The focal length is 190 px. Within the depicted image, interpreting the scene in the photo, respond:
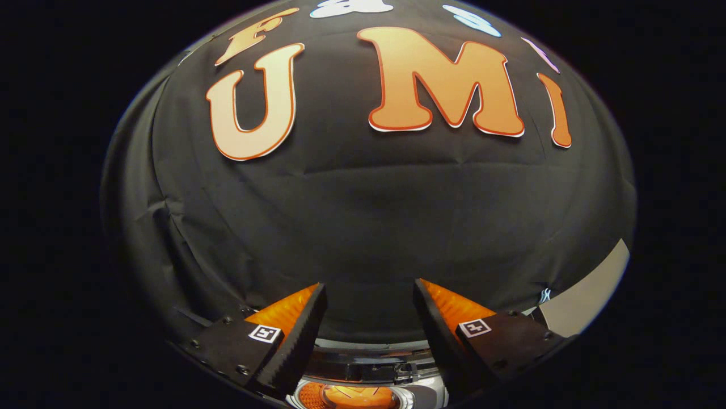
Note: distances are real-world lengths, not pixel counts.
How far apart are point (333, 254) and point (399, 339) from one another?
24.25 inches

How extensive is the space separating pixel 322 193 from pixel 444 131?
29.8 centimetres

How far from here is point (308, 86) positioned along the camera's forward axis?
0.278 m

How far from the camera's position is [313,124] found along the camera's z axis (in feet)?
1.062

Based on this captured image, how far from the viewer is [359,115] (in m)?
0.309

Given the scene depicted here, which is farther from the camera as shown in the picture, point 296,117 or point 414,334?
point 414,334

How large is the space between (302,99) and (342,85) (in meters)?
0.088

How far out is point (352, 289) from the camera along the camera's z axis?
1.828 ft

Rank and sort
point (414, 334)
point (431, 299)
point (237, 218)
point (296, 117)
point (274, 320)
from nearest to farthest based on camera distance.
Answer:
1. point (274, 320)
2. point (431, 299)
3. point (296, 117)
4. point (237, 218)
5. point (414, 334)

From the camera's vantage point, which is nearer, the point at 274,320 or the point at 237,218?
the point at 274,320

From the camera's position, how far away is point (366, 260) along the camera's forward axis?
1.594ft

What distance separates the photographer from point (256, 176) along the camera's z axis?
395 millimetres

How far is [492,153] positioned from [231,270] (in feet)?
3.136

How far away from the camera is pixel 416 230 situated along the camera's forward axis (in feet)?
1.405

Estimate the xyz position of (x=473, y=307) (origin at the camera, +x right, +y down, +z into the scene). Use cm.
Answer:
(6.7, 6.9, 8.9)

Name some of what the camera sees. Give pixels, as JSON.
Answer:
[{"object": "washing machine", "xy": [363, 369]}]

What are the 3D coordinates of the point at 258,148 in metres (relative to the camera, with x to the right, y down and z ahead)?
(-0.251, -0.168, 0.352)

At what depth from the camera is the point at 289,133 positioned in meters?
0.334
